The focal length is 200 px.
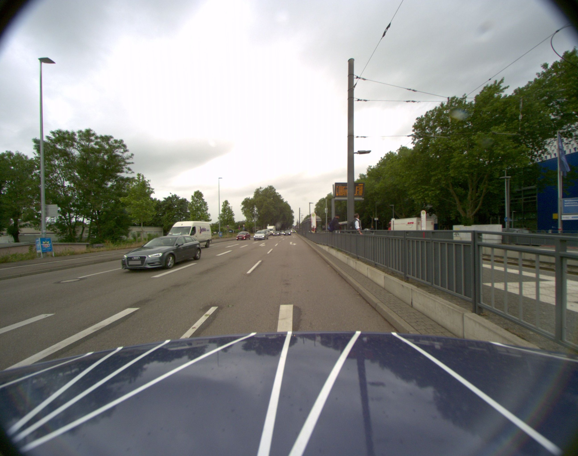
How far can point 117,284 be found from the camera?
22.6 ft

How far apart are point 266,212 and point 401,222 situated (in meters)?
44.3

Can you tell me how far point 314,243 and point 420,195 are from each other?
2284cm

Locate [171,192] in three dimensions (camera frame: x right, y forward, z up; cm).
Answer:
(-4320, 7368, 1378)

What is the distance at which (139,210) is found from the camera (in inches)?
824

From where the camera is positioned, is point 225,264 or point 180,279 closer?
point 180,279

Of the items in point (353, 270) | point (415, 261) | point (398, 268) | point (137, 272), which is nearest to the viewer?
point (415, 261)

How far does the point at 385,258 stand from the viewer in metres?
4.59

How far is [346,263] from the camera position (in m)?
7.36

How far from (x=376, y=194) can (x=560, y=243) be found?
38.5 m

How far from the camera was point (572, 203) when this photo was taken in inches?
776

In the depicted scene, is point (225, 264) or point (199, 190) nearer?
point (225, 264)

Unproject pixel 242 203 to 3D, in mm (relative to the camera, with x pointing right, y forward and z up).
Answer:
(-18768, 79992, 10513)

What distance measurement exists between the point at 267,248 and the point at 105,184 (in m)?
30.2

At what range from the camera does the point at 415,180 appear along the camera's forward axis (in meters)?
31.7

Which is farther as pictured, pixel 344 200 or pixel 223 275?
pixel 344 200

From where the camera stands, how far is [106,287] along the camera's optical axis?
21.1 feet

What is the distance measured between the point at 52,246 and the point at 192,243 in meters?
9.85

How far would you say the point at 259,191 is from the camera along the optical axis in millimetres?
74391

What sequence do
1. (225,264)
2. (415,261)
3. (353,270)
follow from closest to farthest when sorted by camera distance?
(415,261), (353,270), (225,264)

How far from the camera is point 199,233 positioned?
18417mm

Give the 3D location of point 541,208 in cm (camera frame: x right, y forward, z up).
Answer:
(5200, 4206, 447)

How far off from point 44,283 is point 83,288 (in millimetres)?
2622
